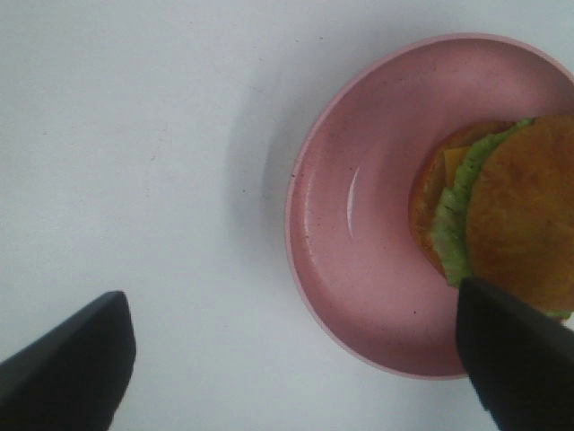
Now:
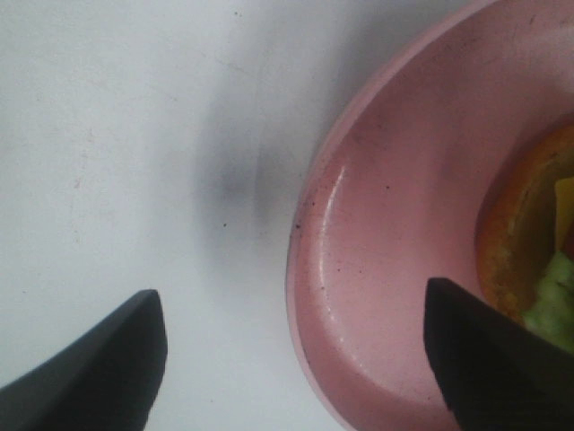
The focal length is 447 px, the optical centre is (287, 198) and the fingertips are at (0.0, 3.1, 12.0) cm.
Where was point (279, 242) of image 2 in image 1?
[279, 204]
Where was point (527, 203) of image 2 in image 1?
[434, 172]
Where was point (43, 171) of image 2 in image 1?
[133, 147]
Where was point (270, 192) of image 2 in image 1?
[275, 169]
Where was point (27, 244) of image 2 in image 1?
[116, 196]
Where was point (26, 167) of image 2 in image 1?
[123, 144]
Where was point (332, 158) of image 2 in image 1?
[313, 144]
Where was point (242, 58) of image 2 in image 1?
[262, 85]
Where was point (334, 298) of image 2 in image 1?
[315, 245]
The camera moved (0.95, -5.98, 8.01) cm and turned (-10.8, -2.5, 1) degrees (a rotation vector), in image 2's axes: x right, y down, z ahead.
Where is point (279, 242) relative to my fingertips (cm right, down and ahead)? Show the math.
Match in image 1: (279, 204)
Lens distortion: small
With the camera's turn undone = (279, 204) rotated by (10.8, 2.5, -1) degrees = (298, 119)
Parallax in y = 119 - 242 = -123 px
Pixels from centre = 119 - 198 = -79 px
Depth = (focal length * move down - pixels from centre * move ahead) / parallax = (447 * (-5.98) - (-79) * 8.01) / (-123) = (-2673.06 - (-632.79)) / (-123) = -2040.27 / (-123) = 16.6 cm
Right of the camera = (x - centre x) * depth / focal length = (279 - 287) * 16.6 / 447 = -0.3 cm
Down from the camera = (y - centre y) * depth / focal length = (242 - 198) * 16.6 / 447 = 1.6 cm
From the fingertips = (right, down, depth) - fingertips = (-0.3, 1.6, 16.6) - (0.0, 3.1, 12.0) = (-0.3, -1.5, 4.6) cm
Between the fingers? no
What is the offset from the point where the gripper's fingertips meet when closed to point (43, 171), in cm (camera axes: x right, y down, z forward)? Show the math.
Match in image 1: (133, 147)
Lens distortion: small
With the camera's turn undone = (133, 147) rotated by (10.8, 2.5, -1) degrees = (147, 63)
Parallax in y = 63 - 171 = -108 px
Pixels from centre = 63 - 198 = -135 px
Depth = (focal length * move down - pixels from centre * move ahead) / parallax = (447 * (-5.98) - (-135) * 8.01) / (-108) = (-2673.06 - (-1081.35)) / (-108) = -1591.71 / (-108) = 14.7 cm
Right of the camera = (x - centre x) * depth / focal length = (43 - 287) * 14.7 / 447 = -8.0 cm
Down from the camera = (y - centre y) * depth / focal length = (171 - 198) * 14.7 / 447 = -0.9 cm
From the fingertips = (right, down, depth) - fingertips = (-8.0, -0.9, 14.7) - (0.0, 3.1, 12.0) = (-8.0, -4.0, 2.7) cm
Between the fingers? no
